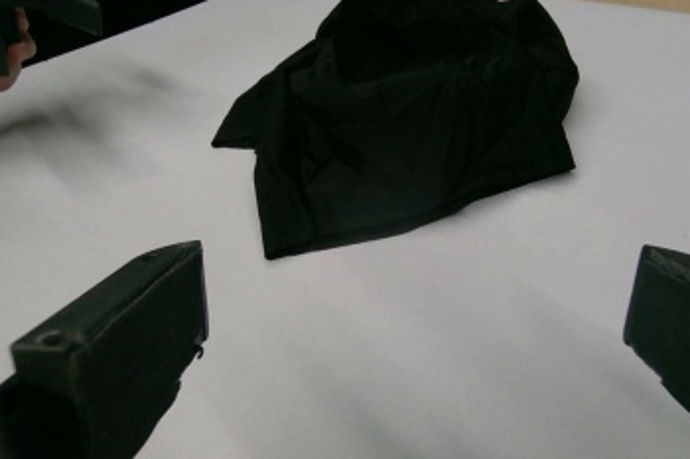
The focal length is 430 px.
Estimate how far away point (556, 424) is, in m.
0.14
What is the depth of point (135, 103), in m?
0.37
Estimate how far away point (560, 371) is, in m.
0.15
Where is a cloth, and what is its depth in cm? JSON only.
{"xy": [409, 113], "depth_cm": 22.1}
